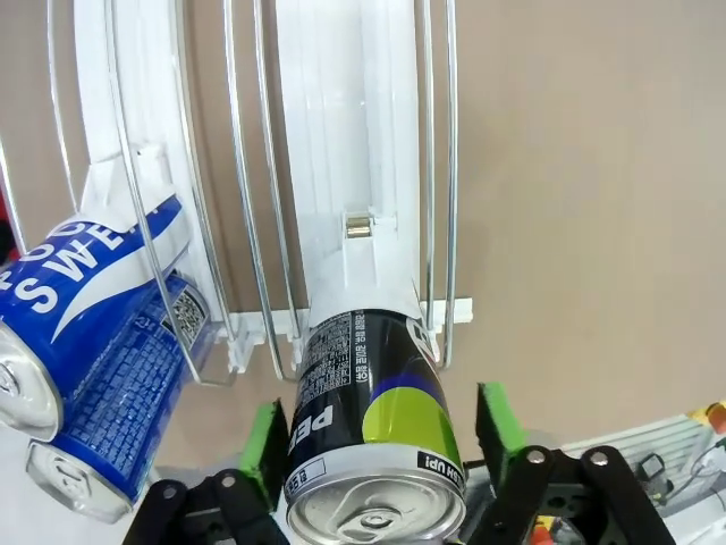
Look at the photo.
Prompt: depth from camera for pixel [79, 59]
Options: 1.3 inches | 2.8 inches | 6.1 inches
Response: 6.1 inches

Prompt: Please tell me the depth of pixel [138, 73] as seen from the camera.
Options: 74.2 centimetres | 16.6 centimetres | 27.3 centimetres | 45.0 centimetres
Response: 16.6 centimetres

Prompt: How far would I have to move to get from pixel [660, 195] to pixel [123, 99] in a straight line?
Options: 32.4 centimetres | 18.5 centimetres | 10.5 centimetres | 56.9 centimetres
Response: 32.4 centimetres

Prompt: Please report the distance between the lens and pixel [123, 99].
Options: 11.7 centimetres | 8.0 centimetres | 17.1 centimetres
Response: 17.1 centimetres

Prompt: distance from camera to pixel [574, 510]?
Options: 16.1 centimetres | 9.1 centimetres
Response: 9.1 centimetres

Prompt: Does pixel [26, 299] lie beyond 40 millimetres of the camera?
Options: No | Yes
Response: Yes

